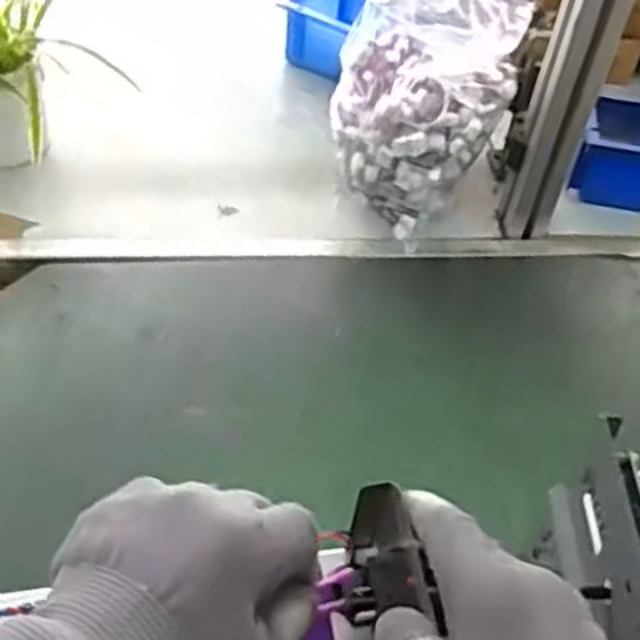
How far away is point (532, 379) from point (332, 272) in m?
0.19

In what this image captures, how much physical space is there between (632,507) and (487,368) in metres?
0.30

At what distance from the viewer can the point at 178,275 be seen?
75.1 centimetres

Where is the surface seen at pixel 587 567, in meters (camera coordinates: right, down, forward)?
(0.131, 0.121, 0.431)

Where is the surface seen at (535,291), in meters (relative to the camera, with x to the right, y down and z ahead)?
(0.190, -0.025, 0.772)

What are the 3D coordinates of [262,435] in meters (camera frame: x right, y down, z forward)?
(-0.042, 0.083, 0.636)

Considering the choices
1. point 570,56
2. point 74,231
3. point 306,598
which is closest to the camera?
point 306,598

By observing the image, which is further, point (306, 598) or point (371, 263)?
point (371, 263)

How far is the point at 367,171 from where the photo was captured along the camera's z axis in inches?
30.26

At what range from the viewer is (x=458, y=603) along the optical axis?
31.9 cm

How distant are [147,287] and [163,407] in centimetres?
13.1

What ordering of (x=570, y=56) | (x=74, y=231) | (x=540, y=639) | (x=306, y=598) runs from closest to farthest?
(x=540, y=639)
(x=306, y=598)
(x=570, y=56)
(x=74, y=231)

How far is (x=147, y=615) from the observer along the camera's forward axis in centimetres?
28.8

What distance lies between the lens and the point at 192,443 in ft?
2.06

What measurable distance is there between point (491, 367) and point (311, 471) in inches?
7.08

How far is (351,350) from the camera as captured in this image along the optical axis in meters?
0.70

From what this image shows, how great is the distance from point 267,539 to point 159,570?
0.129 ft

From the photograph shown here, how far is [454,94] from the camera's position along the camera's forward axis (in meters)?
0.73

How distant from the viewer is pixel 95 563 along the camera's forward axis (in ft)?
1.01

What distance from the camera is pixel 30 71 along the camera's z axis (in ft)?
2.50

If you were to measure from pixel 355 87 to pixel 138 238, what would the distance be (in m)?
0.23

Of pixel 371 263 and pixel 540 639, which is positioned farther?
pixel 371 263

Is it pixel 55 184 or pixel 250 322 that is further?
pixel 55 184
